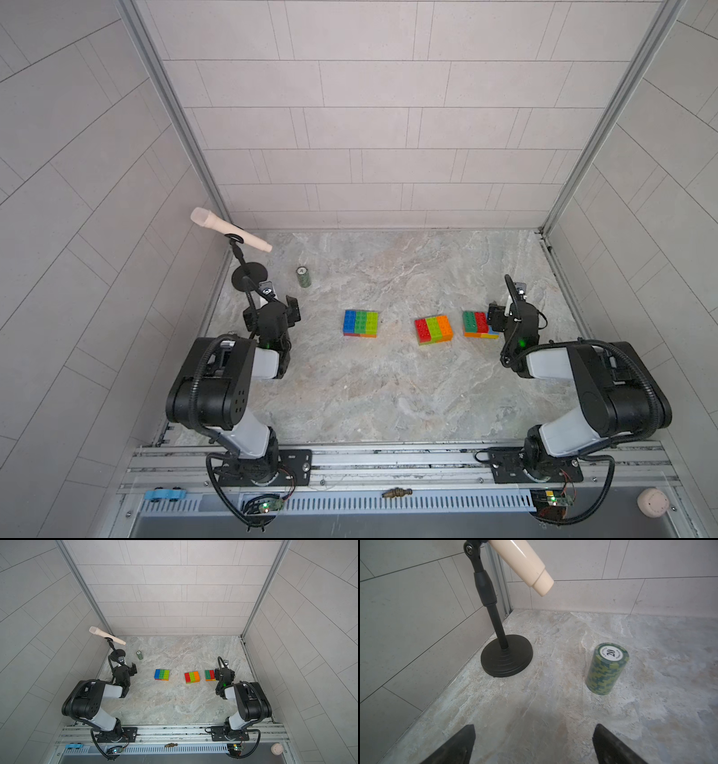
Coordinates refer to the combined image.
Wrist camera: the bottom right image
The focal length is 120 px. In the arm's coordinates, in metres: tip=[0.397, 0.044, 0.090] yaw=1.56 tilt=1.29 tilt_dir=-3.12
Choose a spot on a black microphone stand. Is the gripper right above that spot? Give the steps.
Black microphone stand: at (507, 656)
Spot straight below the gripper: (542, 755)
Gap right in the picture ≈ -0.063 m
Gap up in the picture ≈ 0.153 m
Picture right, in the arm's axes = (cos(yaw), sin(yaw)) = (cos(1.56), sin(1.56)) = (0.011, 1.000)
Picture up, in the arm's axes = (-sin(yaw), cos(yaw)) = (-1.000, 0.011)
Move = gap right × picture right + gap up × picture up = -0.063 × (0.011, 1.000) + 0.153 × (-1.000, 0.011) = (-0.154, -0.061) m
Goal = tip + move = (0.397, 0.044) + (-0.154, -0.061) = (0.243, -0.017) m
Distance to move = √((-0.154)² + (-0.061)²) = 0.166 m
Lined up (within 0.02 m)? 0.166 ≥ 0.02, so no
